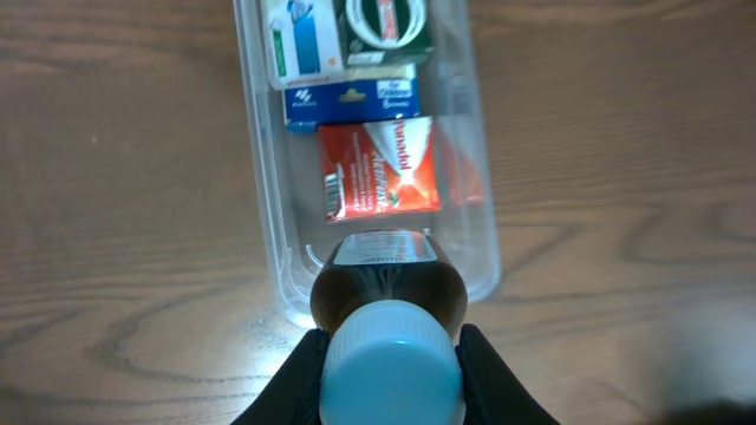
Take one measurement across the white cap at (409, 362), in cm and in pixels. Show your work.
Actual size ≈ 2.7 cm
Edge pixels: (325, 362), (457, 362)
Size in pixels = 457 - 325 = 132 px
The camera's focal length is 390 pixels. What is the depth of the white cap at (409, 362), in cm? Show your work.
Depth = focal length · actual size / size in pixels = 390 · 2.7 / 132 = 8.0 cm
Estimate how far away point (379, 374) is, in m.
0.074
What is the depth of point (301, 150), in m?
0.307
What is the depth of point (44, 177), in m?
0.283
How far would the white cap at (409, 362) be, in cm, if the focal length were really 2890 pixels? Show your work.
Depth = focal length · actual size / size in pixels = 2890 · 2.7 / 132 = 59.1 cm
